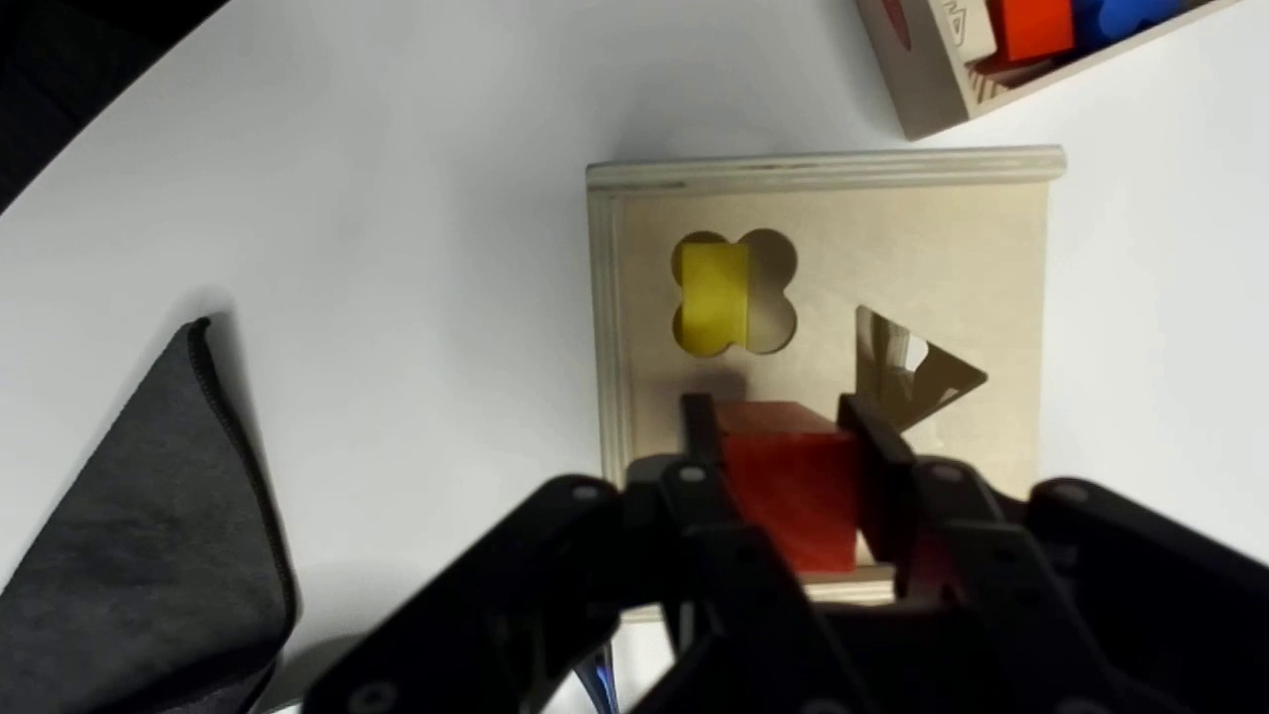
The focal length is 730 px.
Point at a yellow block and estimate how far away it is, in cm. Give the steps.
Position in the image: (716, 261)
Opposite edges: (714, 243), (714, 354)
Apparent size = 354 − 243 = 111 px
Physical size ≈ 3.3 cm
Depth = focal length × physical size / apparent size = 730 × 3.3 / 111 = 21.7 cm
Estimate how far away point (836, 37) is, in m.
0.339
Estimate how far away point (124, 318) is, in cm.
34.1
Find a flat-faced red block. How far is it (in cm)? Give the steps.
Position in the image: (1028, 31)
Opposite edges: (994, 31), (1074, 31)
Apparent size = 1074 − 994 = 80 px
Physical size ≈ 3.3 cm
Depth = focal length × physical size / apparent size = 730 × 3.3 / 80 = 30.1 cm
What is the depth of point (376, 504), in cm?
36.1
